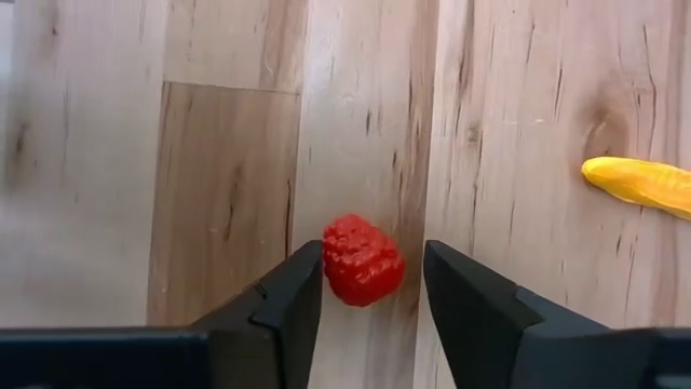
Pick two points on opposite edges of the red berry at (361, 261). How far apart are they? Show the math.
True size ~ 2.8 cm
Edge pixels: (340, 218), (380, 298)
Apparent size = sqrt((380 - 340)**2 + (298 - 218)**2) = 89 px
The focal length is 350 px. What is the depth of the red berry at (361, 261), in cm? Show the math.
Distance from the camera = focal length * true size / apparent size = 350 * 2.8 / 89 = 11.0 cm
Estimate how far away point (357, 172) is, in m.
0.118
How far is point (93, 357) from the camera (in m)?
0.034
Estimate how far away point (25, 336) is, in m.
0.033
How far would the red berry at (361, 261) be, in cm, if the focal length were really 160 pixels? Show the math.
Distance from the camera = focal length * true size / apparent size = 160 * 2.8 / 89 = 5.0 cm
